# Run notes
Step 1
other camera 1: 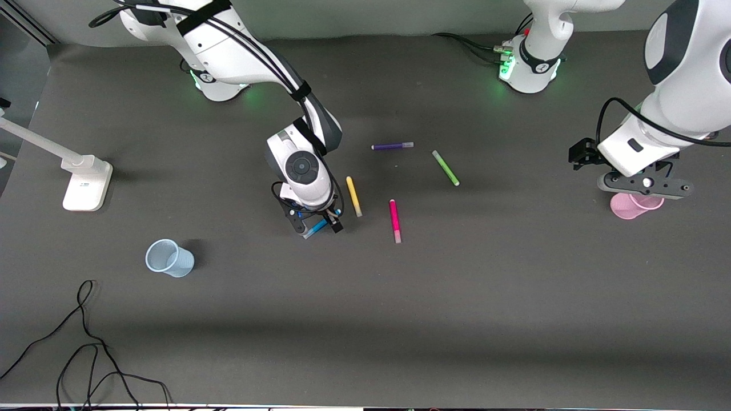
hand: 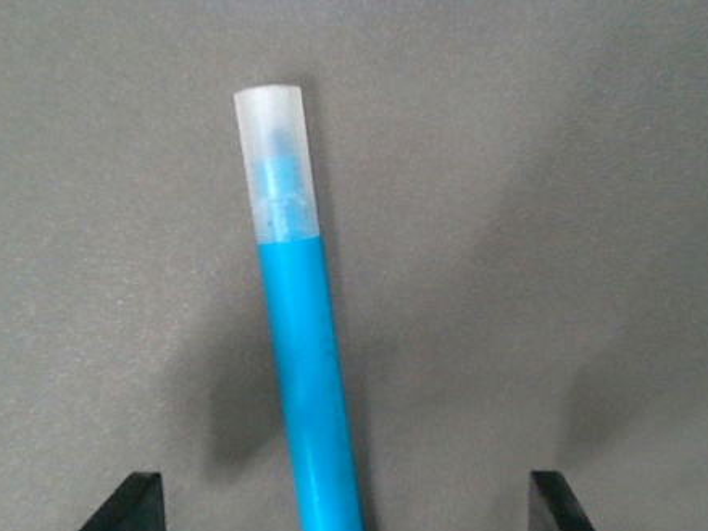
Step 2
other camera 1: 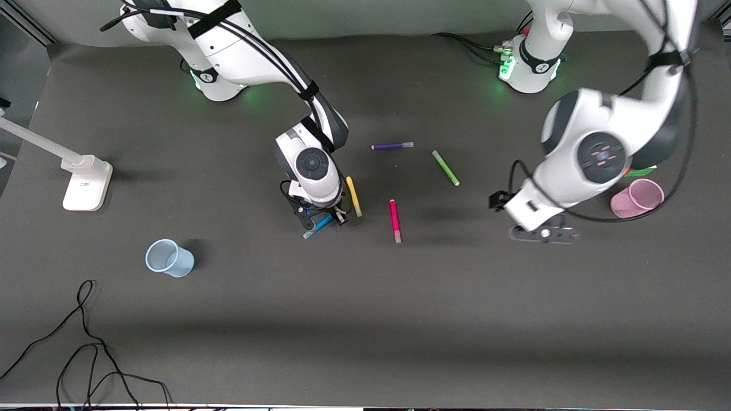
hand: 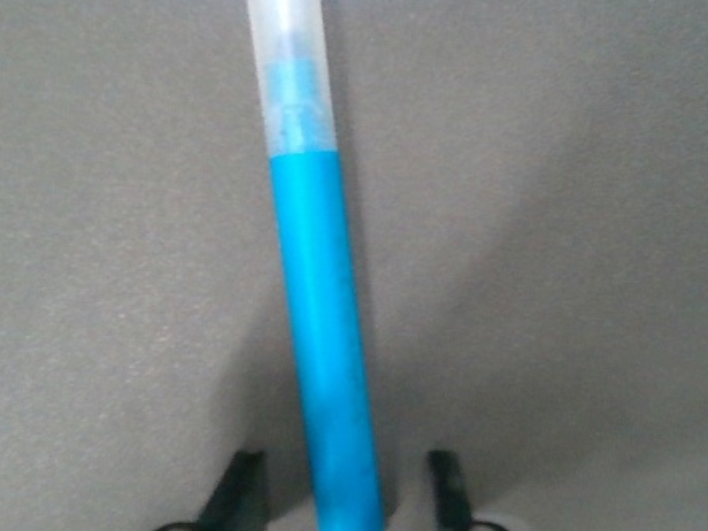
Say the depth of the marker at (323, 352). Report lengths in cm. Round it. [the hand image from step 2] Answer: Somewhere near 14 centimeters.
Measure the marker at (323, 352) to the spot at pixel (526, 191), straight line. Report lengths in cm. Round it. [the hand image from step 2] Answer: I get 6 centimeters.
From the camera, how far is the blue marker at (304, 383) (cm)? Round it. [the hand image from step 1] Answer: The camera is 15 centimeters from the blue marker at (304, 383).
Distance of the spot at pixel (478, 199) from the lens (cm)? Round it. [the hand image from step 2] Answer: Its depth is about 14 centimeters.
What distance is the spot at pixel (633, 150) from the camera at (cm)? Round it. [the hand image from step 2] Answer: I'd estimate 14 centimeters.
